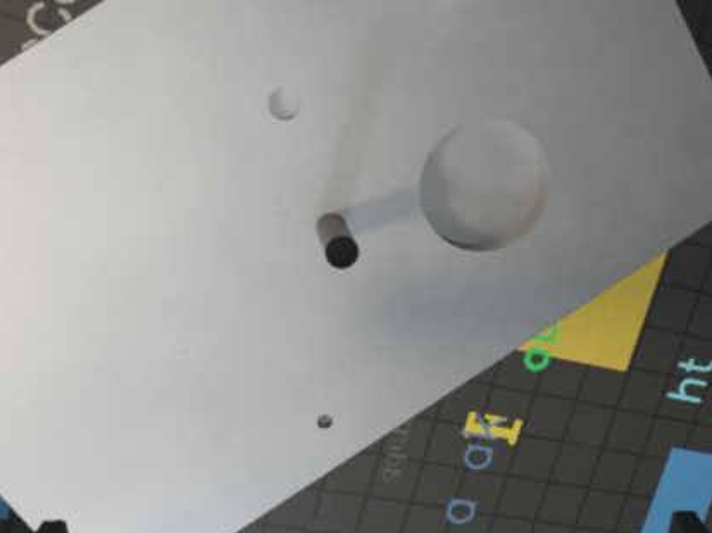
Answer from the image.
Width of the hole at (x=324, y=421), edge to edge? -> 0.4 centimeters
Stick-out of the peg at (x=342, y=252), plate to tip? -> 2.3 centimeters
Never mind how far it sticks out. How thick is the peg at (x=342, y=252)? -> 0.8 centimeters
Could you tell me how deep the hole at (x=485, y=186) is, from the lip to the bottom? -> 0.8 centimeters
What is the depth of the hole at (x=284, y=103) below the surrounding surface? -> 0.3 centimeters
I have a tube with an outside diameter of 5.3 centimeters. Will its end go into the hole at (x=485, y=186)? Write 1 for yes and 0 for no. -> 0
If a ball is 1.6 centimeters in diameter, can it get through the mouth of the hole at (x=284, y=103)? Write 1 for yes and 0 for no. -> 0
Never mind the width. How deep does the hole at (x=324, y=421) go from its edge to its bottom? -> 0.3 centimeters
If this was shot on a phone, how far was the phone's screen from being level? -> 19 deg
